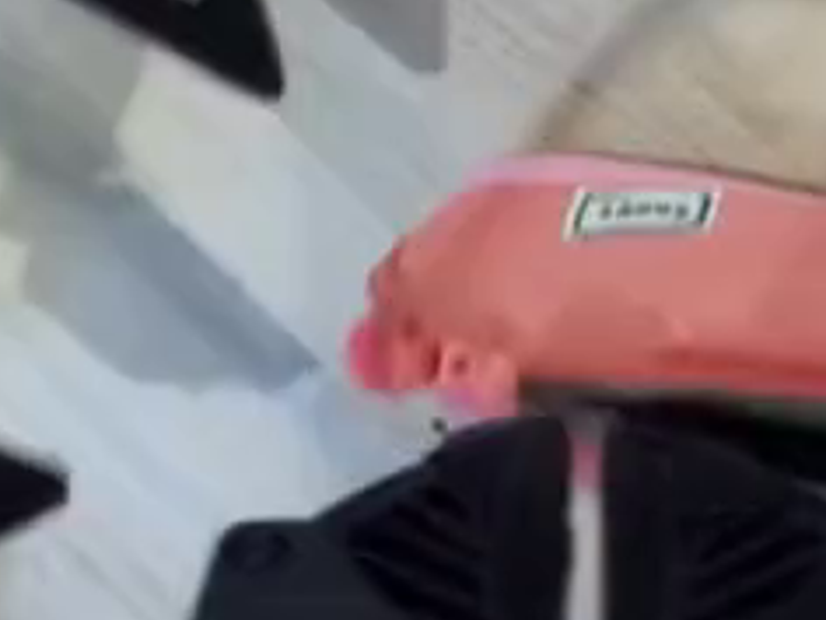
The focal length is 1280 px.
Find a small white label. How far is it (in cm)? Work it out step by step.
Location: (610, 211)
Endpoints: (572, 215), (715, 215)
Size in the image = 715 - 572 = 143 px
Actual size ≈ 3.5 cm
Distance from the camera = focal length · actual size / size in the image = 1280 · 3.5 / 143 = 31.3 cm
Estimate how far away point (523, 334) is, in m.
0.270
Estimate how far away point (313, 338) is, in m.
0.379
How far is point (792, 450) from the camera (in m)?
0.313
